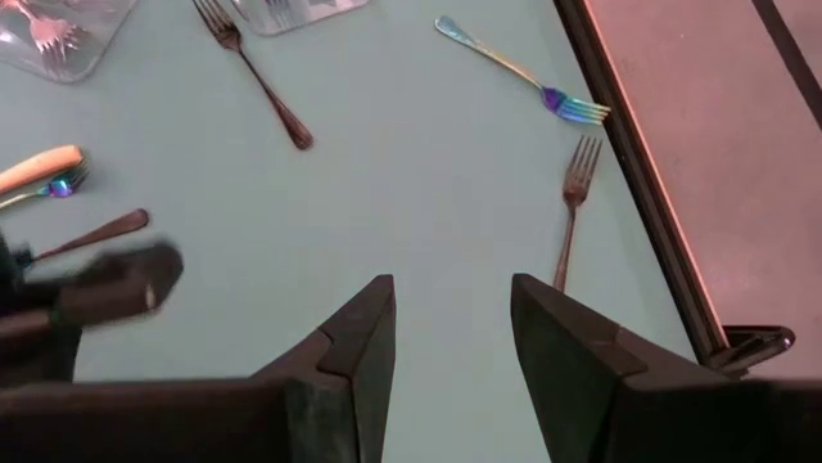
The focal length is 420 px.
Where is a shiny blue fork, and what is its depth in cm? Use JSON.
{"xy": [572, 108], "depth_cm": 42.6}
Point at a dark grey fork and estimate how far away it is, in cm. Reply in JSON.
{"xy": [586, 154], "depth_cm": 42.0}
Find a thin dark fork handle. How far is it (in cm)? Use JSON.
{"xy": [301, 135], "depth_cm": 42.1}
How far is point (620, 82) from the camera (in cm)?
42.8
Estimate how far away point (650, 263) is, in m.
0.399
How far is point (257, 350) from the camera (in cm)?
37.8
